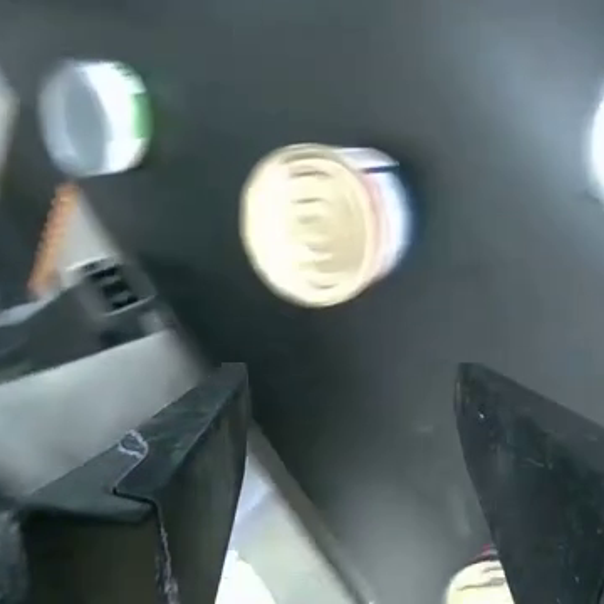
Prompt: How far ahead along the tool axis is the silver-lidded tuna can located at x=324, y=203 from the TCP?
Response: That'd be 19.6 centimetres.

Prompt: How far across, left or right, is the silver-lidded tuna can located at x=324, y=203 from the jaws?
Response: 0.4 centimetres left or so.

